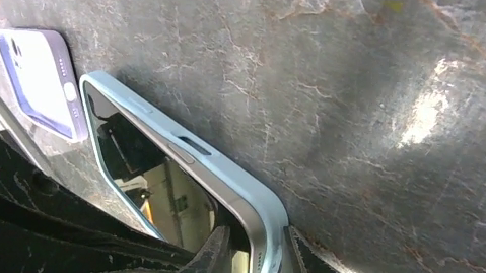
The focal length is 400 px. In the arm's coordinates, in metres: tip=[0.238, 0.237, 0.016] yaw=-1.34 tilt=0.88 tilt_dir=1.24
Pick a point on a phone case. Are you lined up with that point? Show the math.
Phone case: at (187, 148)
Spot straight below the gripper: (259, 236)
Error right in the picture ~ -0.042 m
Error up in the picture ~ 0.023 m
Picture right, in the arm's axes = (cos(yaw), sin(yaw)) = (cos(-1.34), sin(-1.34)) = (0.229, -0.973)
Picture up, in the arm's axes = (-sin(yaw), cos(yaw)) = (0.973, 0.229)
Move = error right * picture right + error up * picture up = -0.042 * (0.229, -0.973) + 0.023 * (0.973, 0.229) = (0.013, 0.046) m
New position = tip + move = (0.238, 0.237) + (0.013, 0.046) = (0.251, 0.283) m
Length of the move = sqrt(0.013**2 + 0.046**2) = 0.048 m
Lined up (within 0.02 m)? 0.048 >= 0.02, so no
